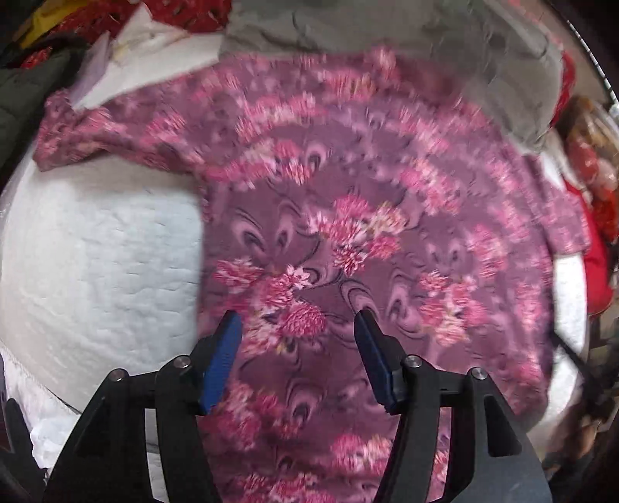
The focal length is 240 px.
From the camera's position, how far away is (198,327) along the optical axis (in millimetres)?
118

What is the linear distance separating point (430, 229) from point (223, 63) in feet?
0.786

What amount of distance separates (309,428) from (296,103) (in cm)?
22.8

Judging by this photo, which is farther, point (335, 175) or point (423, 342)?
point (335, 175)

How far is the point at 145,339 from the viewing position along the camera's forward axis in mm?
111

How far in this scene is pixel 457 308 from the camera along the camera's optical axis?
0.132 m

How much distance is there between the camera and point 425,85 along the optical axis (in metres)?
0.190

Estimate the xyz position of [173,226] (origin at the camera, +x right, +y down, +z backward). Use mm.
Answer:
(-80, -17, -134)

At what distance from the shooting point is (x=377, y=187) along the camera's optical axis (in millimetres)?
150

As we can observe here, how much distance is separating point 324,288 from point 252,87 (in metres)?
0.176

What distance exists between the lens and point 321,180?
14.7 centimetres

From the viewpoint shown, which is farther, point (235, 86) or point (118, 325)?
point (235, 86)

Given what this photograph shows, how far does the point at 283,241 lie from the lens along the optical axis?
0.441ft

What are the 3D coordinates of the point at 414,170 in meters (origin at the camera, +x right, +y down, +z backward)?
(0.088, -0.065, -0.161)

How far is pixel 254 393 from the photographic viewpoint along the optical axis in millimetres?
110

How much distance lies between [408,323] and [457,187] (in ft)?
0.422

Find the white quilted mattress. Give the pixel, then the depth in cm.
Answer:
(97,263), 11.9 cm

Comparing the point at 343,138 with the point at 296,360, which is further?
the point at 343,138
